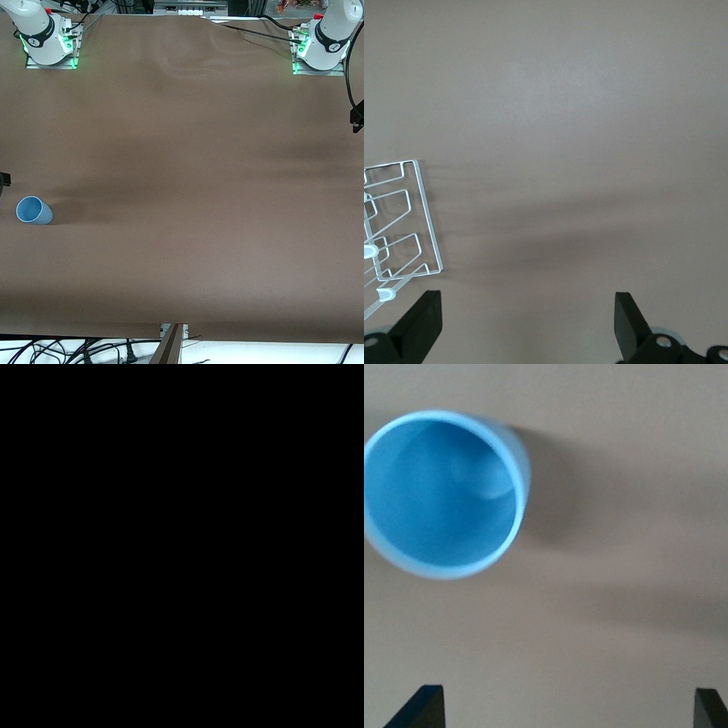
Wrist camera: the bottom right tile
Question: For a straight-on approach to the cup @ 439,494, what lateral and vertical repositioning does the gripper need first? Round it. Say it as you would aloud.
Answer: nine centimetres to the left and eight centimetres up

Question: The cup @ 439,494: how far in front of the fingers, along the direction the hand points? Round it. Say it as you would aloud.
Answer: twelve centimetres

